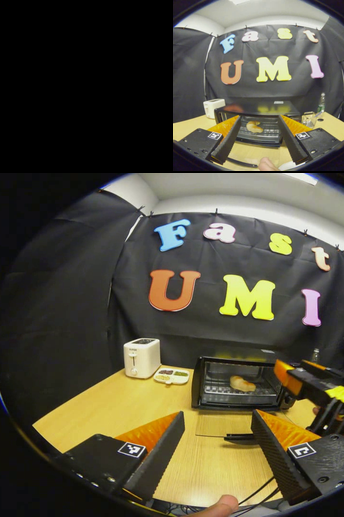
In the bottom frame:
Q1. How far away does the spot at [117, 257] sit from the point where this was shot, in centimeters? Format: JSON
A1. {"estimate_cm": 78.9}

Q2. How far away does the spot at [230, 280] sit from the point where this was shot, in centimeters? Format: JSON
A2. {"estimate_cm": 75.0}

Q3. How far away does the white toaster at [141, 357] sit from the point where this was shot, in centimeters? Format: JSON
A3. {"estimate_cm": 59.2}

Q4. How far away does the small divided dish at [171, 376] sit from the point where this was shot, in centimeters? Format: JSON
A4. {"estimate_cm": 63.8}

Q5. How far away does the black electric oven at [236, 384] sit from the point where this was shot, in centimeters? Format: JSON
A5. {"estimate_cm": 41.6}

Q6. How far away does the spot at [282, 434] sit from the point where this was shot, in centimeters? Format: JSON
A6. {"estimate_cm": 7.0}

